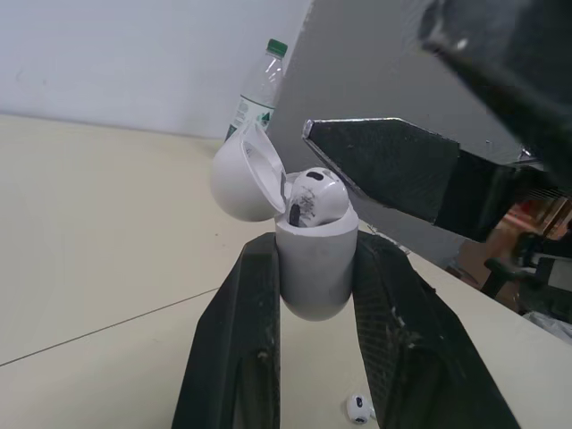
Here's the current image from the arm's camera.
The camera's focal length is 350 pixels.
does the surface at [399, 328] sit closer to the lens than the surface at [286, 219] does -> Yes.
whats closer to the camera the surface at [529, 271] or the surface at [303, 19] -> The surface at [529, 271] sits closer.
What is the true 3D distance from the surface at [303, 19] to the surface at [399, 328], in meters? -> roughly 0.852 m
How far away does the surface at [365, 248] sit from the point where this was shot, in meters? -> The surface at [365, 248] sits about 0.080 m away.
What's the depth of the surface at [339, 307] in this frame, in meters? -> Its depth is about 0.088 m.
